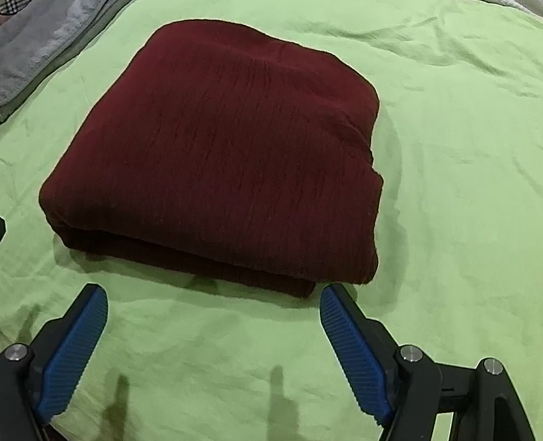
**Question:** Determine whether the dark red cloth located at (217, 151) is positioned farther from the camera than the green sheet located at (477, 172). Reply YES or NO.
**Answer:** NO

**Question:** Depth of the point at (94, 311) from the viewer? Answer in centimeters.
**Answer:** 10.1

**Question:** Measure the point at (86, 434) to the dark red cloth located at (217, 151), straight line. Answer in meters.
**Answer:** 0.224

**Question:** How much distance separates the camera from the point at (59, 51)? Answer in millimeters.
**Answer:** 402

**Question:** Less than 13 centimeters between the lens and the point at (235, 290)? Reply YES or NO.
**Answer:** NO

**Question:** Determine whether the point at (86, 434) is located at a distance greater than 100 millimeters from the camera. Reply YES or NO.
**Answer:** YES

